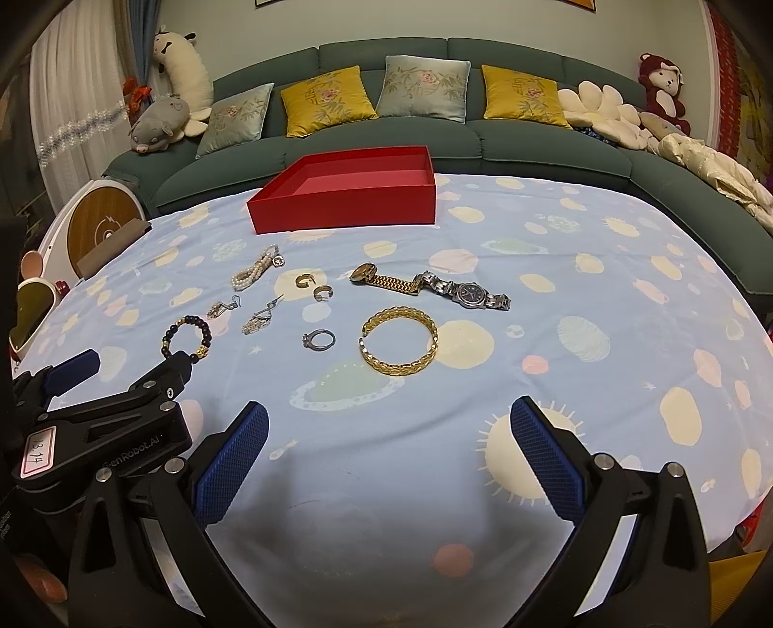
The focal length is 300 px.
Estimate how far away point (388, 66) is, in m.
1.108
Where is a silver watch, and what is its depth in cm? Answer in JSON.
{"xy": [468, 295], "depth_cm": 23.7}
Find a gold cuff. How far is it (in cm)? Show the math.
Position in the image: (393, 312)
Endpoints: (359, 341), (437, 341)
Size in pixels = 437 - 359 = 78 px
Physical size ~ 5.7 cm
Distance = focal length * physical size / size in pixels = 300 * 5.7 / 78 = 21.9 cm
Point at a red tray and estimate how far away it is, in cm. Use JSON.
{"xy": [390, 199], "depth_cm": 32.4}
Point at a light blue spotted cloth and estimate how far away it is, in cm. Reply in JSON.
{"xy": [390, 500], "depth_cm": 13.2}
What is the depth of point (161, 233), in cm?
44.9
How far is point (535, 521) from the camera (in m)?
0.111
